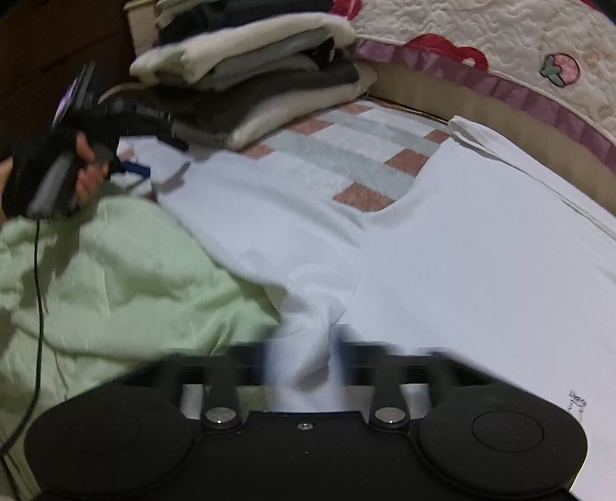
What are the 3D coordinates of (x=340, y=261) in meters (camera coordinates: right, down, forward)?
(0.032, -0.005, 0.241)

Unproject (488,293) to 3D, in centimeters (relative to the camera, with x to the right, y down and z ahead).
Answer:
(16.3, 2.2, 21.2)

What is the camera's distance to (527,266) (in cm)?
22.7

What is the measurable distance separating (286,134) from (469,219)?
12.15 inches

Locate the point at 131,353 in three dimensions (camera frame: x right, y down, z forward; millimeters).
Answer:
(-117, 58, 164)

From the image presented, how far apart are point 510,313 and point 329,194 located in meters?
0.23

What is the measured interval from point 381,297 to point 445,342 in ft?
0.20

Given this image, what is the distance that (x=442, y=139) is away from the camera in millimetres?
417

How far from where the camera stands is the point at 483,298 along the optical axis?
209 millimetres

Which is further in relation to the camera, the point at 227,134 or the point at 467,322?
the point at 227,134

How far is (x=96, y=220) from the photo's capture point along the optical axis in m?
0.23

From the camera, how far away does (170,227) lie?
22.5cm

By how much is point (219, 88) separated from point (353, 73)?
0.30 metres

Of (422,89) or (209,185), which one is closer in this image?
(209,185)

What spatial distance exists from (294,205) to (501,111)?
17.73 inches

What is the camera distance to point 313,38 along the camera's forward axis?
0.37 metres

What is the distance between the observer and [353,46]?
457 millimetres

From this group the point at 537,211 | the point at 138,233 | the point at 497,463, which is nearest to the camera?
the point at 497,463

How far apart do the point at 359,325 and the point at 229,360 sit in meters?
0.13

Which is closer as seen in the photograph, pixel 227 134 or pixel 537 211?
pixel 537 211

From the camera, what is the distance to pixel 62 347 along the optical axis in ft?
0.56

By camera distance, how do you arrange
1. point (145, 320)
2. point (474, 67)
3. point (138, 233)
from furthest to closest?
point (474, 67), point (138, 233), point (145, 320)

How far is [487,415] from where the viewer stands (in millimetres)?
49
